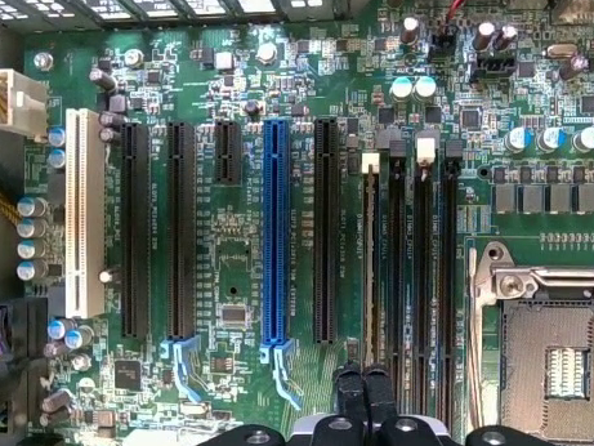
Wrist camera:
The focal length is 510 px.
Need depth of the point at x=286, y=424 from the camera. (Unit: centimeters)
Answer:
Approx. 21.0 centimeters
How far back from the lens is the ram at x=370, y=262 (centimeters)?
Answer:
Approx. 18.7 centimeters
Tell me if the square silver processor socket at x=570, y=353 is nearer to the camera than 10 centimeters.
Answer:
Nope
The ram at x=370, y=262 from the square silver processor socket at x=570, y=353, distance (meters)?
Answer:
Approx. 0.088 meters
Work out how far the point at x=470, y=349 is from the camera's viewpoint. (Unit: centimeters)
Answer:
Approx. 19.7 centimeters
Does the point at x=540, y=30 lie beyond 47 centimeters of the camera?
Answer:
Nope
